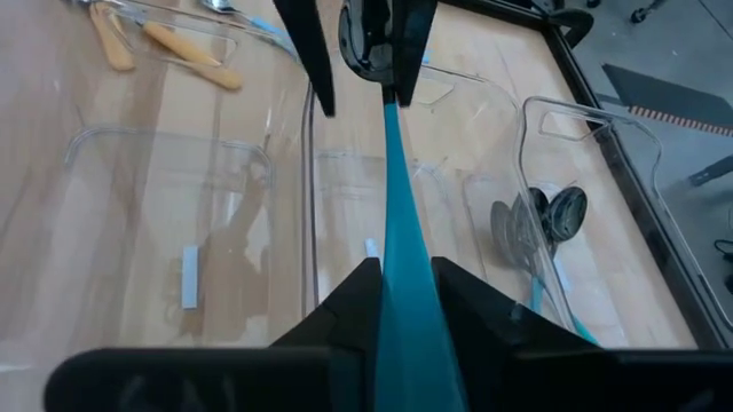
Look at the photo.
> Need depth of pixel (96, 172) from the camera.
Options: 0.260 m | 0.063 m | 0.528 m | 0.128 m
0.260 m
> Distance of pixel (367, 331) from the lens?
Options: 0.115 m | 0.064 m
0.064 m
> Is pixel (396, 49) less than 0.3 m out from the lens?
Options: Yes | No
Yes
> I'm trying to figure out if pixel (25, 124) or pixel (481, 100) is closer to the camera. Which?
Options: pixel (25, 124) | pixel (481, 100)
pixel (25, 124)
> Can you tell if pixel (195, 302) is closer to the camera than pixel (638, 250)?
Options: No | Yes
Yes
